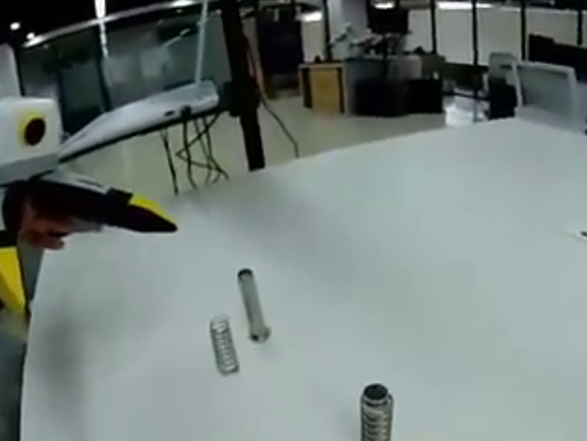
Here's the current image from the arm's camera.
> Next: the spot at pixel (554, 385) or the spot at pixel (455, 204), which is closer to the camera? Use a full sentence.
Between the spot at pixel (554, 385) and the spot at pixel (455, 204), the one closer to the camera is the spot at pixel (554, 385).
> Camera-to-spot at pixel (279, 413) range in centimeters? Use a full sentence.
Looking through the camera, the spot at pixel (279, 413) is about 22 centimeters away.
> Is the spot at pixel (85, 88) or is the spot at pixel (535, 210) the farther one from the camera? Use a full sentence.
Between the spot at pixel (85, 88) and the spot at pixel (535, 210), the more distant from the lens is the spot at pixel (85, 88).
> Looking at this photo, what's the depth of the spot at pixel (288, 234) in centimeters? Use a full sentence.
The camera is separated from the spot at pixel (288, 234) by 45 centimeters.
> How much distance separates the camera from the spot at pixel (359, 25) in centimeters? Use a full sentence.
In camera coordinates, the spot at pixel (359, 25) has a depth of 600 centimeters.
